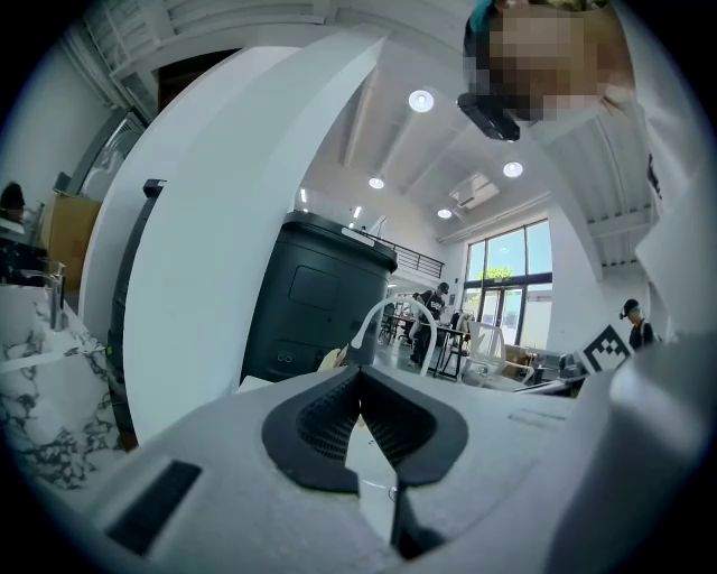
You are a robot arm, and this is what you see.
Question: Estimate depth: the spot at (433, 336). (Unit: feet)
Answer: 1.4 feet

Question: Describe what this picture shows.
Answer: A fisheye view from a gripper with dark ridged jaws shows a bright, high-ceilinged room with a large dark container, a marble-patterned surface, chairs, tall windows and a few people, one of them close to the camera with a blurred face.

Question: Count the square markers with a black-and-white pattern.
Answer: One

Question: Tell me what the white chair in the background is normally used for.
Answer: It is normally used for sitting on.

